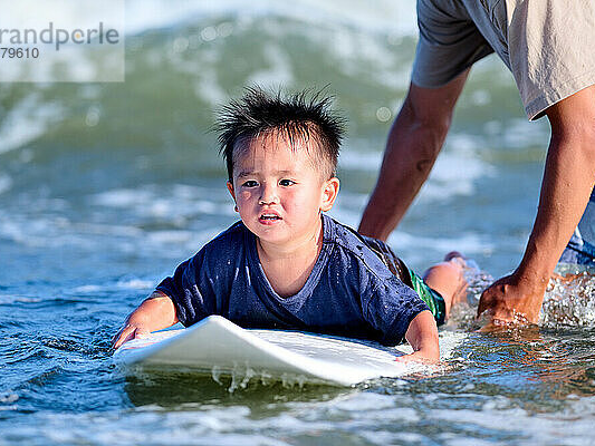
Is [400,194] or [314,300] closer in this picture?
[314,300]

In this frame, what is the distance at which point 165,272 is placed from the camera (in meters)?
8.41

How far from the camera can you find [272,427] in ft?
12.9

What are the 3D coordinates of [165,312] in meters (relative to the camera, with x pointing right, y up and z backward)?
(-0.39, -0.27, -5.26)

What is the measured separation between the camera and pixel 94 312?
6720 millimetres

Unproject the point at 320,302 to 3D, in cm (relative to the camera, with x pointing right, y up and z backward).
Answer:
(7, -23, -521)

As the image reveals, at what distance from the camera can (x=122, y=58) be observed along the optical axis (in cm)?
2148

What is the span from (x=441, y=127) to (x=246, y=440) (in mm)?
3722

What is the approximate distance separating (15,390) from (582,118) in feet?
6.13

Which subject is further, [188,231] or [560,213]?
[188,231]

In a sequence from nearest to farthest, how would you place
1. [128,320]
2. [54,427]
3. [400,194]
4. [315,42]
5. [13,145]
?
1. [54,427]
2. [128,320]
3. [400,194]
4. [13,145]
5. [315,42]

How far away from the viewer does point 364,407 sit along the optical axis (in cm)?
422

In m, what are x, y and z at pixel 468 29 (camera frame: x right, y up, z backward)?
(0.63, 0.71, -6.50)

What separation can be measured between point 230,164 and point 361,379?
926 millimetres

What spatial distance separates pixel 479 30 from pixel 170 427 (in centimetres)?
267

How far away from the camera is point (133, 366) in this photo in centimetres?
453

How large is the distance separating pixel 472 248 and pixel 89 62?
11678mm

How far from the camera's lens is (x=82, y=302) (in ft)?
23.4

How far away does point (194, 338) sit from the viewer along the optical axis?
4222 millimetres

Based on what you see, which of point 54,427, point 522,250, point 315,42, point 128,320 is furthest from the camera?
point 315,42

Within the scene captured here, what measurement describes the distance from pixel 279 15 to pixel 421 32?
16292 millimetres

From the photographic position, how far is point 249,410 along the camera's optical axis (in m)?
4.14

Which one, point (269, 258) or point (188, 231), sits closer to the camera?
point (269, 258)
